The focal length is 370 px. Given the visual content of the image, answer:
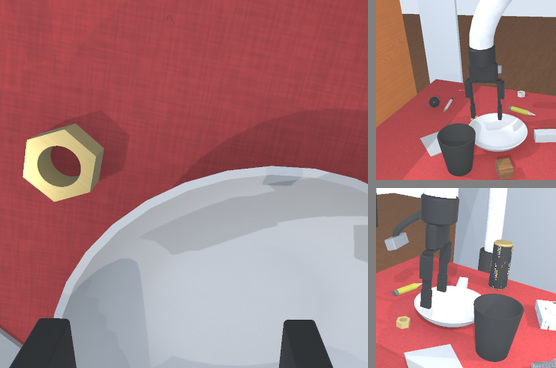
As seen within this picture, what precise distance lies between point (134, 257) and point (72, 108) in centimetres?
6.5

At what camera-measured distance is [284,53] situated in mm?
140

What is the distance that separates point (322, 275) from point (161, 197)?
0.304ft

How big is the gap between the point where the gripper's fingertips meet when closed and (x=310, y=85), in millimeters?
108

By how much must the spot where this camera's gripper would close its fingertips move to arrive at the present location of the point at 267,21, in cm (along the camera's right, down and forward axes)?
(3.4, -11.3, 1.8)

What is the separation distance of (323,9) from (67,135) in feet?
0.349

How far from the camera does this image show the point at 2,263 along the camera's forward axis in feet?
0.567

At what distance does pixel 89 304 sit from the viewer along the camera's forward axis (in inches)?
5.87

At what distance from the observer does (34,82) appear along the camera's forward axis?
146 mm

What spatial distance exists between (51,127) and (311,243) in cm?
12.1

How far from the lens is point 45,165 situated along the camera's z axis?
5.92 inches

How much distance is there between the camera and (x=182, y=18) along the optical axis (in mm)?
137

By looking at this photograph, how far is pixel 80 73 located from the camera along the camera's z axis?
145 mm

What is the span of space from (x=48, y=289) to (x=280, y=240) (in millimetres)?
111

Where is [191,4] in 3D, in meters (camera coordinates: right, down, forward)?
(0.003, -0.066, 0.135)

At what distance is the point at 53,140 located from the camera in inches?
5.49

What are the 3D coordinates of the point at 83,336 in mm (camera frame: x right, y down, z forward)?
(-41, 62, 153)

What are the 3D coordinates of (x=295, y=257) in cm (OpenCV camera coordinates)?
(5.1, 3.3, 16.4)

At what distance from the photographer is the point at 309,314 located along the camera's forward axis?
0.173 meters
